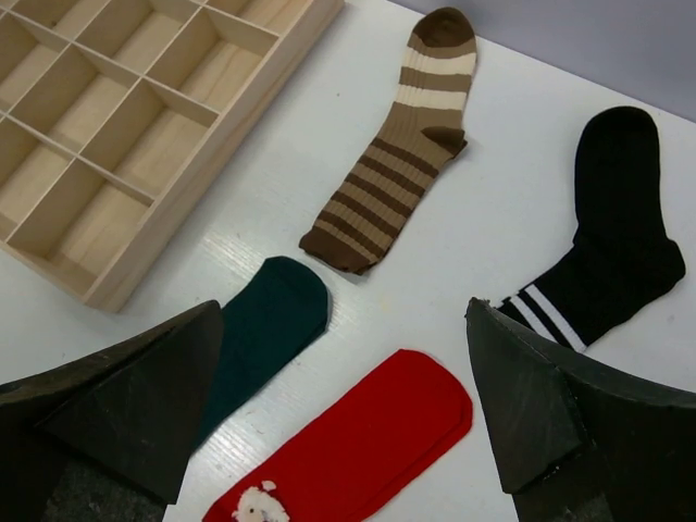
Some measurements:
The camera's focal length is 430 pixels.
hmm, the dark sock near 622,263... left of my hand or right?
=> right
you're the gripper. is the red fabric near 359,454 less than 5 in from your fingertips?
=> no
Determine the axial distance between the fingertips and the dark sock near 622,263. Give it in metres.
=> 0.161 m
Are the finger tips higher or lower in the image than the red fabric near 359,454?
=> higher
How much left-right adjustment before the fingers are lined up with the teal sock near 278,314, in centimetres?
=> left: 6.9 cm
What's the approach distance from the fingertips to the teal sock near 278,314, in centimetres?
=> 13.4 cm
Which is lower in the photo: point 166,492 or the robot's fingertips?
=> point 166,492
